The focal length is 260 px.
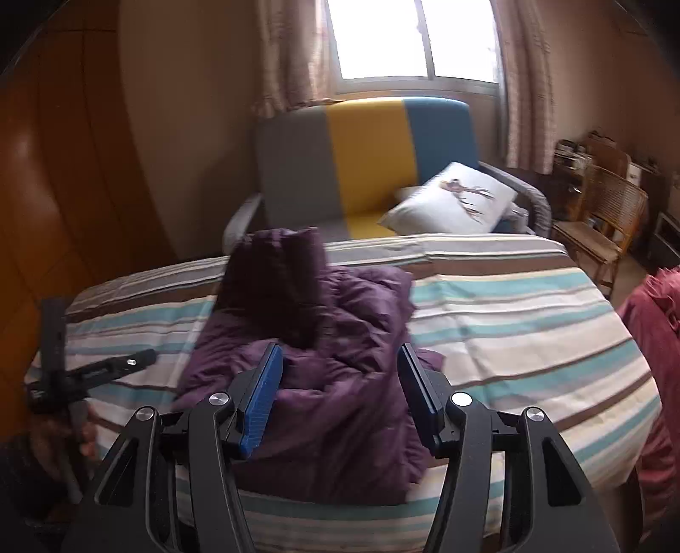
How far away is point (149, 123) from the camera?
1083mm

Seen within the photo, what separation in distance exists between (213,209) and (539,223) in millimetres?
1707

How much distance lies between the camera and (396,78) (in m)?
1.11

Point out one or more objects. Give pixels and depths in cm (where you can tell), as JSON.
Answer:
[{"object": "wooden wardrobe", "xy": [55, 191]}, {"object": "wicker chair", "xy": [608, 220]}, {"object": "white cushion", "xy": [451, 199], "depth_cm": 78.0}, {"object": "purple puffer jacket", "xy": [323, 357]}, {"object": "pink-red garment", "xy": [655, 340]}, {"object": "striped bed", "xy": [531, 323], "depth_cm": 31.6}]

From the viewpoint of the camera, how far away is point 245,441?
6.4 centimetres

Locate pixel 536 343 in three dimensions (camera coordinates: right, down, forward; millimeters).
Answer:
(277, 84, 288)

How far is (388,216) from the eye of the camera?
0.83 m

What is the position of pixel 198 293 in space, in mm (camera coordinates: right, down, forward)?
(-292, 21, 484)

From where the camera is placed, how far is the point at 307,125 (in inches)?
39.63

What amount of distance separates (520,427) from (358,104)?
4.113 feet

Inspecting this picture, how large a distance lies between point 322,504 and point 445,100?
57.96 inches

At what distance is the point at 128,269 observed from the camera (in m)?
1.15

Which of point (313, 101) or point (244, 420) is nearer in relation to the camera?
point (244, 420)

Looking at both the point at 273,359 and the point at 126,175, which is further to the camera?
the point at 126,175

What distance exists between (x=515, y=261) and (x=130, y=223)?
5.909 ft

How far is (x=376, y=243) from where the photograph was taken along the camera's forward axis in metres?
0.54

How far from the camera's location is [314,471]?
0.568ft
